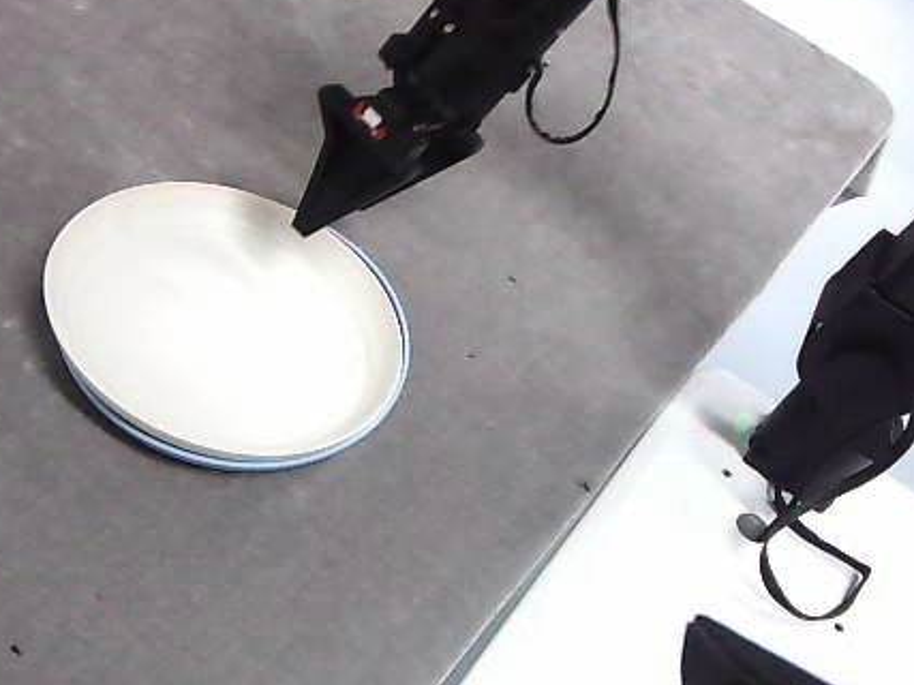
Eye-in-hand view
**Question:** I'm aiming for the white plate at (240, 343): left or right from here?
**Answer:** Confirmed: left.

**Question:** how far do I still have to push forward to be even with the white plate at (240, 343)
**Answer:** 16.9 inches forward.

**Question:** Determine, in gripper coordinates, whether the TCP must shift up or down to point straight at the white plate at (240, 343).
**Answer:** You'd move down.

